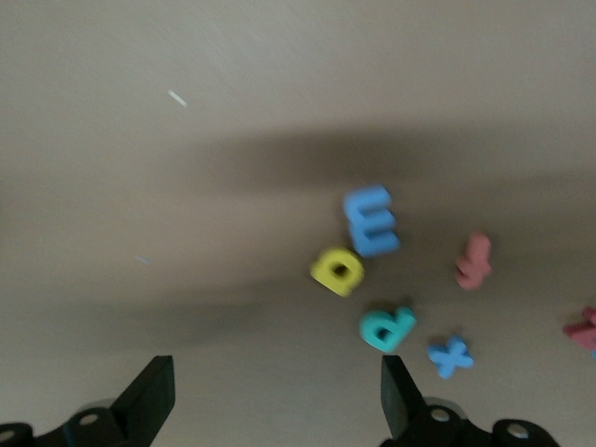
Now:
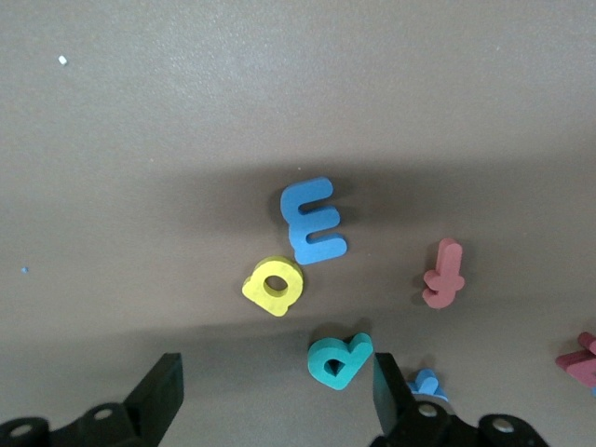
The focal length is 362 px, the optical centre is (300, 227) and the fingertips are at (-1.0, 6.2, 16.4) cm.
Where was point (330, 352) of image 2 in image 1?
[379, 322]
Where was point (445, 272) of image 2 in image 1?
[475, 261]
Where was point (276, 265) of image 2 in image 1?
[340, 255]
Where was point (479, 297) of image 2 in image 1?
[501, 280]
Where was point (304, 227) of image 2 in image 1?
[363, 226]
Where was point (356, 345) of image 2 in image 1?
[400, 317]
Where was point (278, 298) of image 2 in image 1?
[342, 281]
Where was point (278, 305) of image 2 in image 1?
[342, 287]
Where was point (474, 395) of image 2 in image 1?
[494, 356]
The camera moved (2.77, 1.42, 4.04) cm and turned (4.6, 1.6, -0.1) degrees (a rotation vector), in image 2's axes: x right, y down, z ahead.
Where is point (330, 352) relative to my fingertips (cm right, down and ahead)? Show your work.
Same point in image 1: (379, 322)
Lens distortion: small
Corrected for the turn = (379, 322) rotated by (-4.6, -1.6, 0.1) degrees = (370, 353)
Parallax in x = 370 - 330 = 40 px
Pixels from centre = 370 - 300 = 70 px
Depth = (focal length * move right - pixels from centre * move ahead) / parallax = (362 * 2.77 - 70 * 4.04) / 40 = (1002.74 - 282.8) / 40 = 719.94 / 40 = 18.0 cm
Right of the camera = (x - centre x) * depth / focal length = (330 - 300) * 18.0 / 362 = 1.5 cm
Down from the camera = (y - centre y) * depth / focal length = (352 - 227) * 18.0 / 362 = 6.2 cm
Offset = (right, down, depth) - fingertips = (1.5, 6.2, 18.0) - (-1.0, 6.2, 16.4) = (2.5, 0.0, 1.6) cm
Between the fingers? maybe
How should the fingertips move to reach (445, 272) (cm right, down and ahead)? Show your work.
Same point in image 1: (475, 261)
Lens distortion: small
Corrected for the turn = (475, 261) rotated by (-4.6, -1.6, 0.1) degrees = (464, 290)
Parallax in x = 464 - 445 = 19 px
Pixels from centre = 464 - 300 = 164 px
Depth = (focal length * move right - pixels from centre * move ahead) / parallax = (362 * 2.77 - 164 * 4.04) / 19 = (1002.74 - 662.56) / 19 = 340.18 / 19 = 17.9 cm
Right of the camera = (x - centre x) * depth / focal length = (445 - 300) * 17.9 / 362 = 7.2 cm
Down from the camera = (y - centre y) * depth / focal length = (272 - 227) * 17.9 / 362 = 2.2 cm
Offset = (right, down, depth) - fingertips = (7.2, 2.2, 17.9) - (-1.0, 6.2, 16.4) = (8.2, -4.0, 1.5) cm
Between the fingers? no
